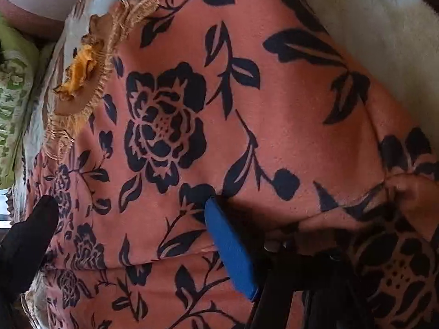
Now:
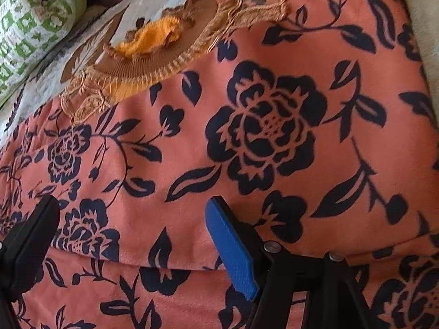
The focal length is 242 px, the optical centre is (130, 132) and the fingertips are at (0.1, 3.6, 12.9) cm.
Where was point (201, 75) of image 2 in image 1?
[112, 96]
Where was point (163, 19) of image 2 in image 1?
[82, 48]
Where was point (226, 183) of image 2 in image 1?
[149, 186]
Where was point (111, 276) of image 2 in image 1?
[112, 280]
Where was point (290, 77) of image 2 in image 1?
[167, 72]
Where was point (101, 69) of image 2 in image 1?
[59, 113]
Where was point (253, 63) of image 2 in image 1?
[135, 73]
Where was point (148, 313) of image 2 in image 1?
[139, 302]
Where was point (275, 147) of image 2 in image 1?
[170, 144]
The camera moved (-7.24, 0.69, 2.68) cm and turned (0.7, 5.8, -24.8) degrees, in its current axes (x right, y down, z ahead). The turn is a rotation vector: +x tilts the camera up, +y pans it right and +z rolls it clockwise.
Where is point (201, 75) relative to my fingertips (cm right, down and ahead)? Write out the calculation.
In image 1: (112, 96)
Lens distortion: small
Without the rotation = (112, 96) rotated by (-0.7, -5.8, 24.8) degrees = (104, 89)
Shift in x = 104 − 201 = -97 px
Pixels from centre = 104 − 130 = -26 px
Depth = (focal length × move right − pixels from centre × move ahead) ÷ shift = (242 × (-7.24) − (-26) × 2.68) ÷ (-97) = (-1752.08 − (-69.68)) ÷ (-97) = -1682.4 ÷ (-97) = 17.3 cm
Right of the camera ≈ 5.3 cm
Down from the camera ≈ -4.2 cm
Offset = (right, down, depth) − fingertips = (5.3, -4.2, 17.3) − (0.1, 3.6, 12.9) = (5.2, -7.8, 4.4) cm
Between the fingers? no
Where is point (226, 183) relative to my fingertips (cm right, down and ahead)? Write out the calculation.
In image 1: (149, 186)
Lens distortion: small
Without the rotation = (149, 186) rotated by (-0.7, -5.8, 24.8) degrees = (100, 187)
Shift in x = 100 − 226 = -126 px
Pixels from centre = 100 − 130 = -30 px
Depth = (focal length × move right − pixels from centre × move ahead) ÷ shift = (242 × (-7.24) − (-30) × 2.68) ÷ (-126) = (-1752.08 − (-80.4)) ÷ (-126) = -1671.68 ÷ (-126) = 13.3 cm
Right of the camera ≈ 5.7 cm
Down from the camera ≈ 3.0 cm
Offset = (right, down, depth) − fingertips = (5.7, 3.0, 13.3) − (0.1, 3.6, 12.9) = (5.6, -0.6, 0.4) cm
Between the fingers? no
